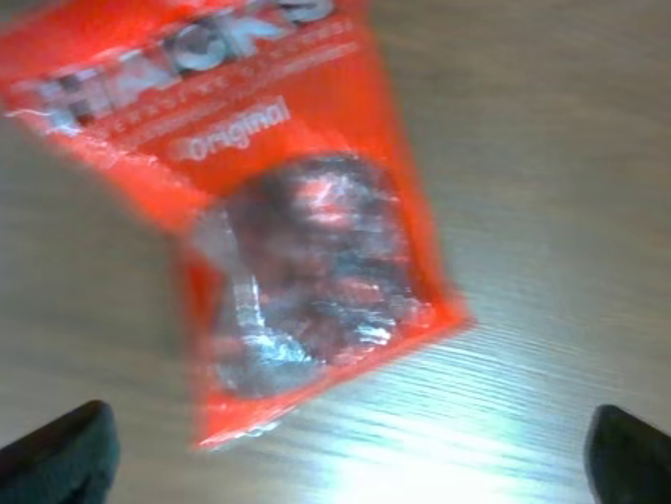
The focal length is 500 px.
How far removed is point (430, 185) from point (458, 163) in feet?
0.045

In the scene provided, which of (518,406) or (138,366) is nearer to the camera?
(138,366)

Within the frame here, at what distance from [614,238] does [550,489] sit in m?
0.132

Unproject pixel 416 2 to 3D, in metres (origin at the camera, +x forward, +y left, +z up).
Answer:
(0.178, -0.030, 0.091)

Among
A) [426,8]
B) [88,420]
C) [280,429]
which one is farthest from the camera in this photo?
[280,429]

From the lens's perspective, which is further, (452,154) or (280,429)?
(280,429)

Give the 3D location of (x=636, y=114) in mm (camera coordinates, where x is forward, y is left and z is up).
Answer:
(197, -123, 56)

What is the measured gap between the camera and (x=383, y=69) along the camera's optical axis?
183 mm

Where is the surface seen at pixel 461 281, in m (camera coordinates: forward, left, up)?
(0.211, -0.054, -0.013)

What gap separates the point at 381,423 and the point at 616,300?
12.0cm

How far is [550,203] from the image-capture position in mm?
205

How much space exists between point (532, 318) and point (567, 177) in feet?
0.208

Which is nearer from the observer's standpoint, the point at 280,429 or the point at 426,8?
the point at 426,8

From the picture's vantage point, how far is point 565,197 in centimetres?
20.5

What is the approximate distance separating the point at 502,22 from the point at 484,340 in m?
0.131

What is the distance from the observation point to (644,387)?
0.236 meters

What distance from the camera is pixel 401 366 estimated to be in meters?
0.220

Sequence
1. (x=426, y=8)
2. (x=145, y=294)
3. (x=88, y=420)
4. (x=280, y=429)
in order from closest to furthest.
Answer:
(x=88, y=420)
(x=426, y=8)
(x=145, y=294)
(x=280, y=429)

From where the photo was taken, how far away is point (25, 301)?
19.7cm

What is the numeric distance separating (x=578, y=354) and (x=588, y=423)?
0.131ft

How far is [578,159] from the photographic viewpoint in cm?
20.0

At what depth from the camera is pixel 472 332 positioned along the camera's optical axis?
0.219 meters

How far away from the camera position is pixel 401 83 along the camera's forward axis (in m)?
0.185
